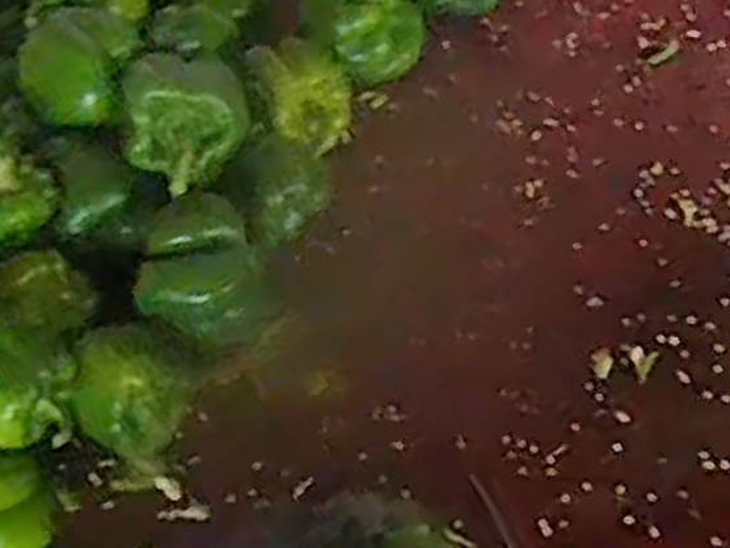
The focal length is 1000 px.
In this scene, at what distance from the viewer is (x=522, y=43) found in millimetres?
758

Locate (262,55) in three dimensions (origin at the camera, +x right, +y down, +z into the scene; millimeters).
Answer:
(-69, -147, 678)

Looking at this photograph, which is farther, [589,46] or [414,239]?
[589,46]

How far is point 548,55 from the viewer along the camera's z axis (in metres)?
0.75

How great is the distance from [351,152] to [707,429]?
302 mm

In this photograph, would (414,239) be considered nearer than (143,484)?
No

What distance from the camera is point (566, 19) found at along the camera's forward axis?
765 mm

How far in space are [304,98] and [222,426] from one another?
23.5 centimetres

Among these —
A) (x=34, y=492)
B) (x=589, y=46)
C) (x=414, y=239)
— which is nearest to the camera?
(x=34, y=492)

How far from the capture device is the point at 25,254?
23.08 inches

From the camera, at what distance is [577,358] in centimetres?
59.4

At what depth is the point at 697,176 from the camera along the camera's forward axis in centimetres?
66.7

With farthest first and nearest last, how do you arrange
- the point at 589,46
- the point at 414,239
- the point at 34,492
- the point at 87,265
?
the point at 589,46 → the point at 414,239 → the point at 87,265 → the point at 34,492

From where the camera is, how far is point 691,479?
1.779ft

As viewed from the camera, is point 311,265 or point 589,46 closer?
point 311,265

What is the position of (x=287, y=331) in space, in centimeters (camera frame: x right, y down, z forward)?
(-4.6, 3.4, 59.9)

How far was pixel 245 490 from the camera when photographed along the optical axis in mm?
563

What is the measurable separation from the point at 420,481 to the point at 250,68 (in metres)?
0.30

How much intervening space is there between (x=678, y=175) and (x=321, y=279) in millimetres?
249

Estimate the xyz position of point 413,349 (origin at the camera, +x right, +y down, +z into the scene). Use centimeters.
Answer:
(3.0, 4.6, 61.1)

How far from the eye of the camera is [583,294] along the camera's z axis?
24.29 inches

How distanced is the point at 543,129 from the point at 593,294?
0.14m

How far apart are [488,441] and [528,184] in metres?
0.19
